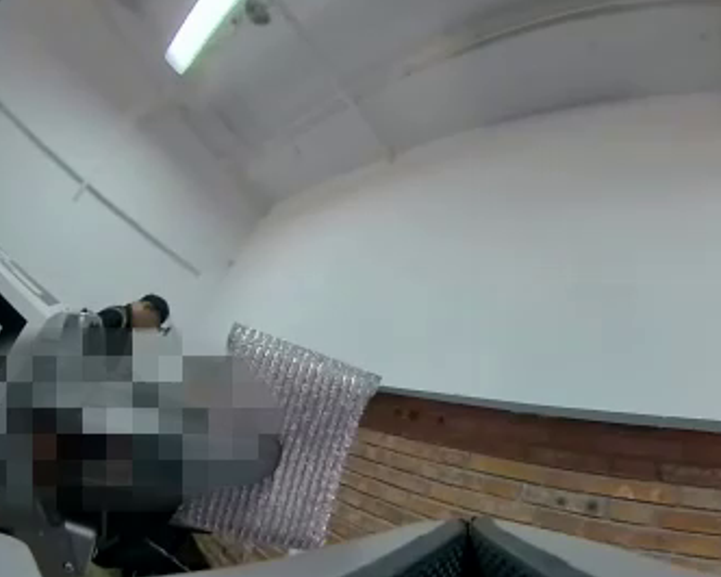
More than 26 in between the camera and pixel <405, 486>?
yes
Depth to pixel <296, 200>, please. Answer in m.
Pixel <296, 200> sits about 3.091 m away.
